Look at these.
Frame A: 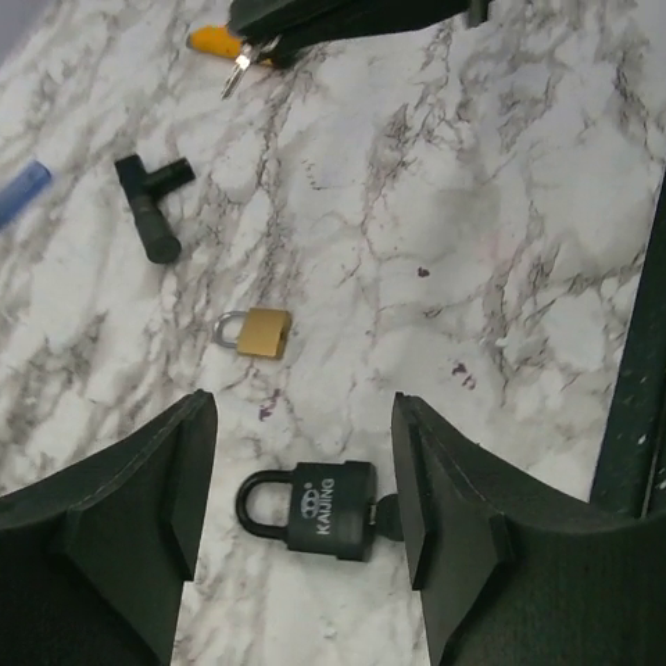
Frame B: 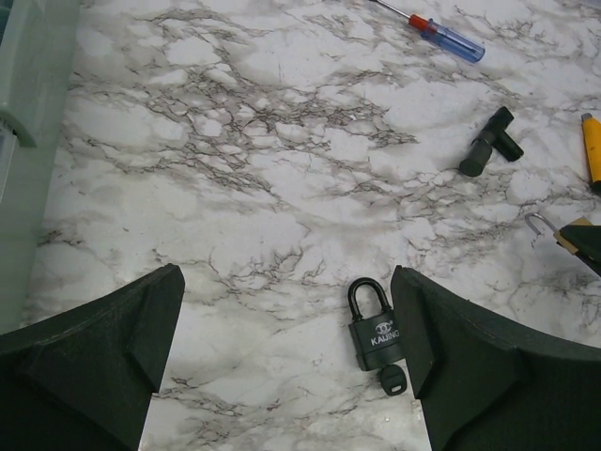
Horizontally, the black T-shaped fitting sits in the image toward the right.
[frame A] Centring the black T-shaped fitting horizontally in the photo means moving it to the right.
